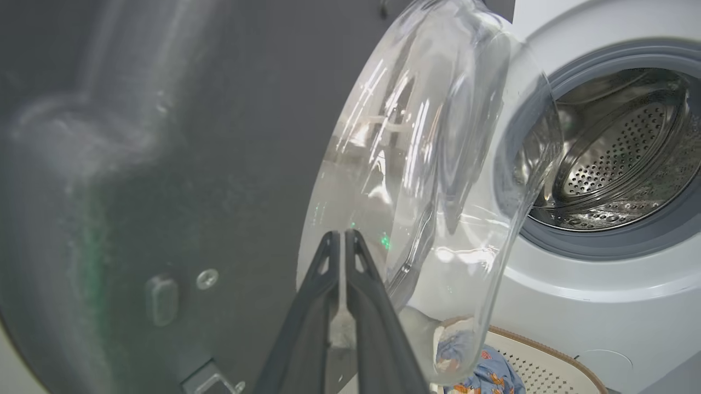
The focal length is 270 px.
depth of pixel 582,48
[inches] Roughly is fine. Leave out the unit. 13
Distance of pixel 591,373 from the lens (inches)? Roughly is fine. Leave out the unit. 17
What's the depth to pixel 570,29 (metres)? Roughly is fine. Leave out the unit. 0.32
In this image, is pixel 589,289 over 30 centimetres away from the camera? yes
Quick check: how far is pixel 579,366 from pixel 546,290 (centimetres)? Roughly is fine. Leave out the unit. 13
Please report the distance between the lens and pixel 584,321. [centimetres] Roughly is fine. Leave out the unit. 47
